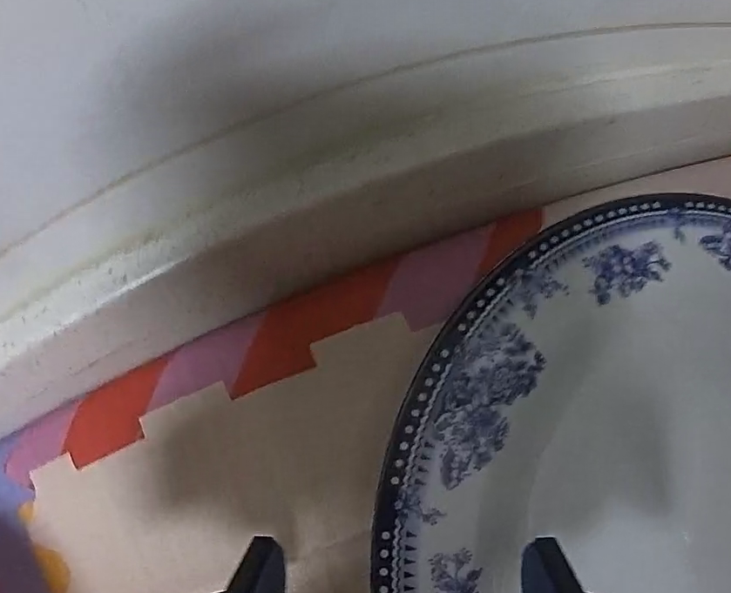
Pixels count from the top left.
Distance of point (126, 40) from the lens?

8.5 cm

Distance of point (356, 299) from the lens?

14.4 cm

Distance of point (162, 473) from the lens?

13.1 cm

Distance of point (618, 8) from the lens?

11.7 cm

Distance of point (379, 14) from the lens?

10.3 cm

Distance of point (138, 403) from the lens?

13.8 cm

